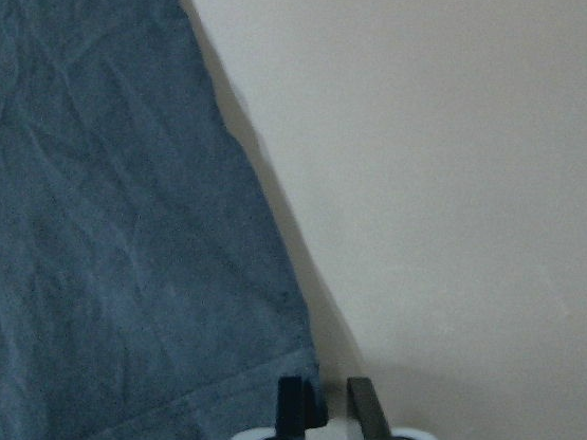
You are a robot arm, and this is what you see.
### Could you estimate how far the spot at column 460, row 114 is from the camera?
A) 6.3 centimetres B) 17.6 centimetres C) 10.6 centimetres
B) 17.6 centimetres

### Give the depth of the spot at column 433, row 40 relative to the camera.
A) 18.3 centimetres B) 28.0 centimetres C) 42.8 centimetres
A) 18.3 centimetres

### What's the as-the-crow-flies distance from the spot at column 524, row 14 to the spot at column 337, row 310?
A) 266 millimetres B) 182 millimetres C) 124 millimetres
C) 124 millimetres

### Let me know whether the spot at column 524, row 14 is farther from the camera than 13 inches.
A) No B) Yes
A) No

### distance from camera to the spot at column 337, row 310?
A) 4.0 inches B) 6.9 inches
B) 6.9 inches

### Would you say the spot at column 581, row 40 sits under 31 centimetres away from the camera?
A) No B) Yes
B) Yes

